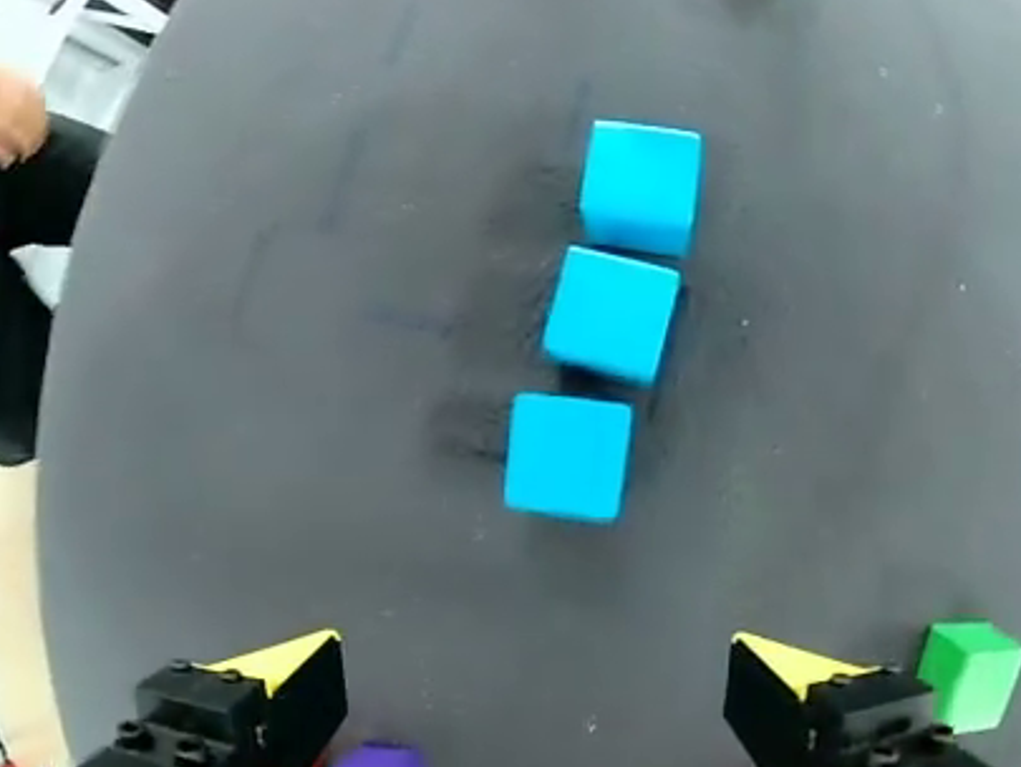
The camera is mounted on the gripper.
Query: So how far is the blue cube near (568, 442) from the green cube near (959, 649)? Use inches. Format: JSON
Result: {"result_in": 5.8}
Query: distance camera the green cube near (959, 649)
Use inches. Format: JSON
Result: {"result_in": 4.8}
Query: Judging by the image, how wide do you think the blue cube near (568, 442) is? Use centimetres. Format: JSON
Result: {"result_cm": 3.1}
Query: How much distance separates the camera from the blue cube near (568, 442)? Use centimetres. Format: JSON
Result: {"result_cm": 13.6}
